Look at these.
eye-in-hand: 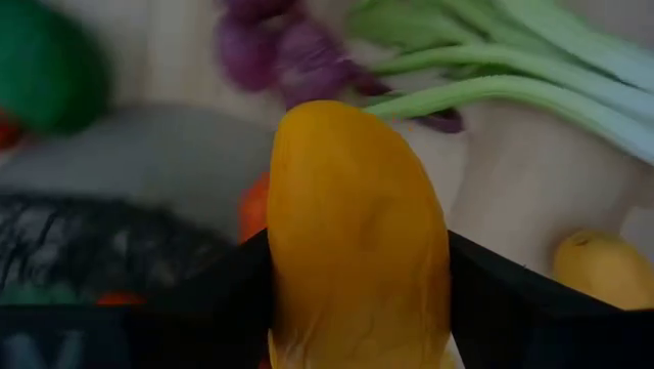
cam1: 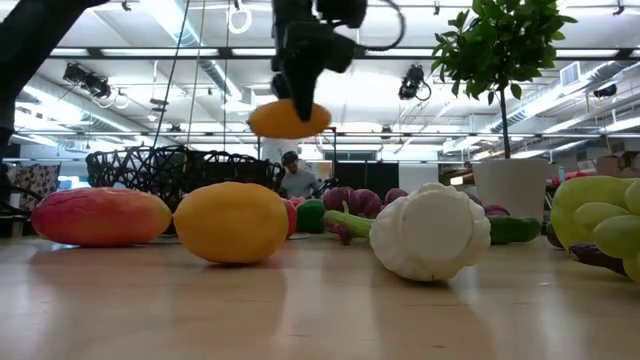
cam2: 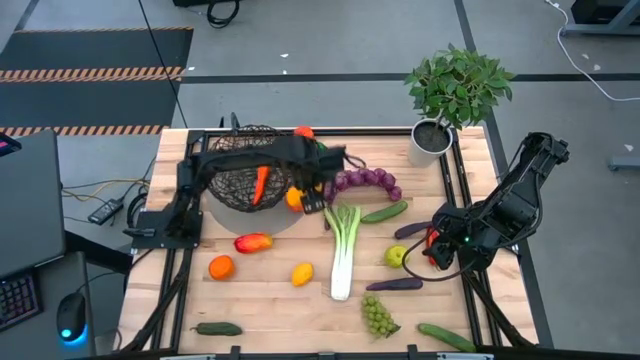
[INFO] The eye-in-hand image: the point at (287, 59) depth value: 17.9 cm
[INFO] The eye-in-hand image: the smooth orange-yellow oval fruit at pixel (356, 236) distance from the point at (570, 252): 24.7 cm
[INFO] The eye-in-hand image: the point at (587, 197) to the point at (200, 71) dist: 31.9 cm
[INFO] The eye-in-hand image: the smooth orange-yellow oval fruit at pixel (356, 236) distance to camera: 8.0 cm
